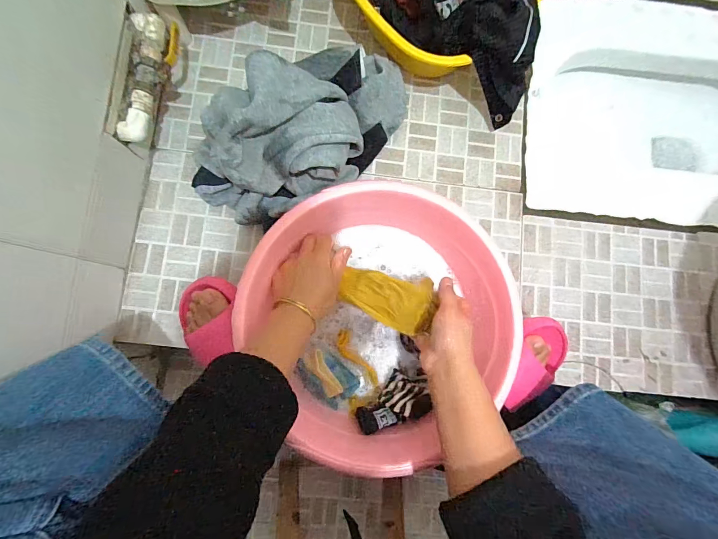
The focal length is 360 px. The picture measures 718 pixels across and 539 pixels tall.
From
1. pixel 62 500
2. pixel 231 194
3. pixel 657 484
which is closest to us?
pixel 62 500

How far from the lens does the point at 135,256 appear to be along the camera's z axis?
534 mm

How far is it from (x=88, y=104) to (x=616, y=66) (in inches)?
31.94

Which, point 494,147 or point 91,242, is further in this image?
point 494,147

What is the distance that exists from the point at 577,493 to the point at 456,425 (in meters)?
0.122

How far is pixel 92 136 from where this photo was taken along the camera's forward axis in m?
0.421

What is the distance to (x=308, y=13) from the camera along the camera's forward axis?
1.892 feet

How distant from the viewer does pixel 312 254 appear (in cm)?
45.7

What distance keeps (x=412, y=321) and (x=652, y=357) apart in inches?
16.02

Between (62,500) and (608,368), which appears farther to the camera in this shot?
(608,368)

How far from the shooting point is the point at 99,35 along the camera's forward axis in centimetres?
41.8

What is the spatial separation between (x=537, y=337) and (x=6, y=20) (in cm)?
65.2

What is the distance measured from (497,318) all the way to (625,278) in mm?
286

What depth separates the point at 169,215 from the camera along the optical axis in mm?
544

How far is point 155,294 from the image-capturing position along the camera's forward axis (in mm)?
531

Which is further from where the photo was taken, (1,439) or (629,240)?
(629,240)

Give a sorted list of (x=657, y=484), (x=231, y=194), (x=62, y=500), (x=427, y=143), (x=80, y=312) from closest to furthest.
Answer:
(x=62, y=500), (x=657, y=484), (x=80, y=312), (x=231, y=194), (x=427, y=143)

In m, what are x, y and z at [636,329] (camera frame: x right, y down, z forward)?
(0.438, 0.095, 0.565)

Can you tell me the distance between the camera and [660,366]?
0.560 meters

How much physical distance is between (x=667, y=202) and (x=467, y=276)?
19.19 inches

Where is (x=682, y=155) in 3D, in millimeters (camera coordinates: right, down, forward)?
(668, -235, 739)

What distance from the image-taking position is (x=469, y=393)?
35.6cm

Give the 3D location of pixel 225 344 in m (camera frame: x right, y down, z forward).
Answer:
(-0.160, 0.089, 0.428)
